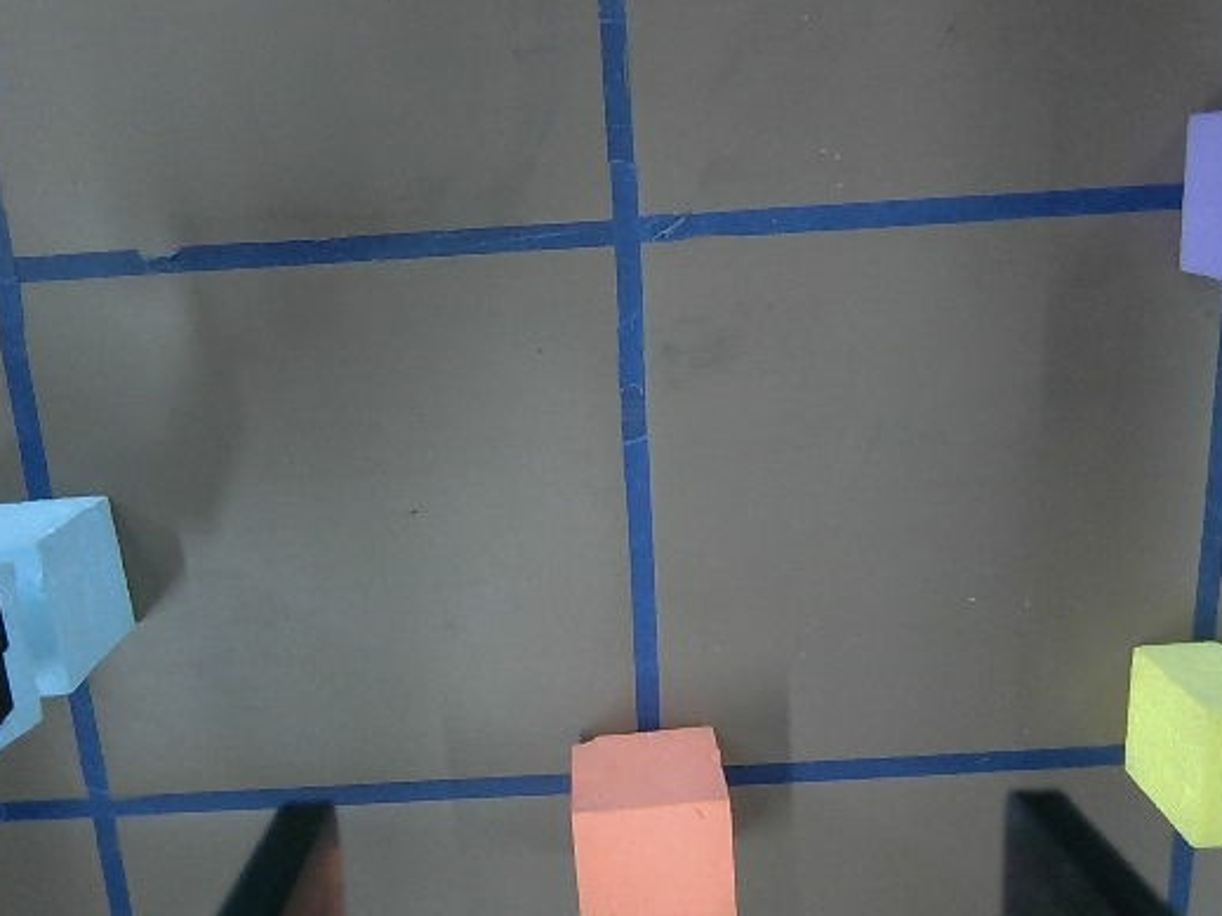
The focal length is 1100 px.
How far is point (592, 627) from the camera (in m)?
0.464
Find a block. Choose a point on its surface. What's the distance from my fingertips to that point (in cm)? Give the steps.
Where the fingertips would meet: pixel (664, 820), depth ≈ 16.0 cm
Block: pixel (655, 855), depth ≈ 42.1 cm
Ahead = object depth − fingertip depth = 42.1 − 16.0 = 26.1 cm
Right of the fingertips ≈ 1.6 cm
Down from the fingertips ≈ 10.7 cm
Straight-line distance = √(ahead² + right² + down²) = √(26.1² + 1.6² + 10.7²) = 28.3 cm
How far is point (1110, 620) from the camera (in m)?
0.461
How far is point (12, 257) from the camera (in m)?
0.427
